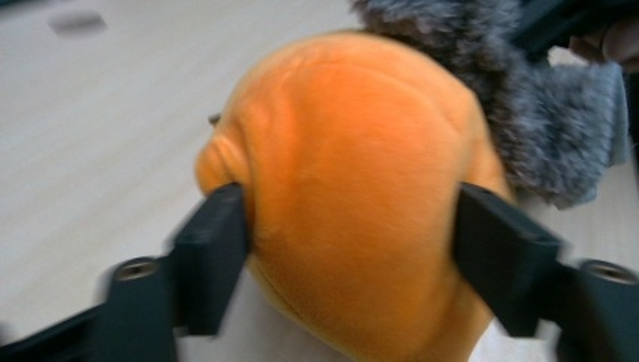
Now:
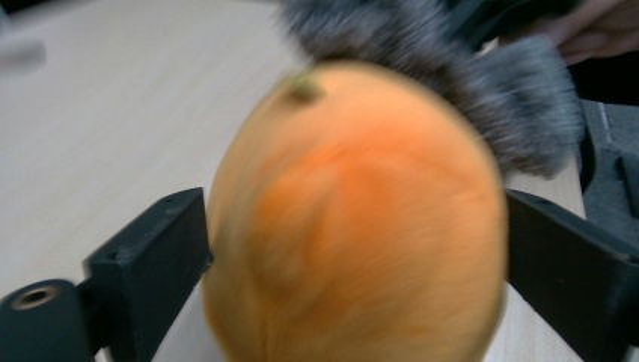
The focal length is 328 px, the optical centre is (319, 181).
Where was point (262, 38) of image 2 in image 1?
[313, 25]
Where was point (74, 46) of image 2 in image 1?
[130, 18]
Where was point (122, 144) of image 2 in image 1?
[175, 112]
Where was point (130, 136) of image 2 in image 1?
[182, 105]
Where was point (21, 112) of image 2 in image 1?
[81, 74]
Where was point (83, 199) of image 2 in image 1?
[136, 160]
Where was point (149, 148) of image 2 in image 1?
[201, 118]
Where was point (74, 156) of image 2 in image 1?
[128, 119]
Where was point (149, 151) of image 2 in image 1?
[201, 121]
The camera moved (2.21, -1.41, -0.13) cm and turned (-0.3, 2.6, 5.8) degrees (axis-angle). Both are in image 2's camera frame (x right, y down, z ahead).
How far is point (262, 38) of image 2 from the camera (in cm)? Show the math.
Same point in image 1: (313, 25)
Lens distortion: small
With the camera's turn undone = (313, 25) rotated by (0.3, -2.6, -5.8) degrees = (282, 25)
Parallax in x = 282 - 262 = 20 px
Pixels from centre = 282 - 319 = -37 px
Depth = (focal length × move right - pixels from centre × move ahead) / parallax = (328 × 2.21 - (-37) × (-0.13)) / 20 = (724.88 - 4.81) / 20 = 720.07 / 20 = 36.0 cm
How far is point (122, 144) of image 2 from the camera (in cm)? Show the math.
Same point in image 1: (175, 112)
Lens distortion: small
With the camera's turn undone = (175, 112) rotated by (0.3, -2.6, -5.8) degrees = (150, 125)
Parallax in x = 150 - 122 = 28 px
Pixels from centre = 150 - 319 = -169 px
Depth = (focal length × move right - pixels from centre × move ahead) / parallax = (328 × 2.21 - (-169) × (-0.13)) / 28 = (724.88 - 21.97) / 28 = 702.91 / 28 = 25.1 cm
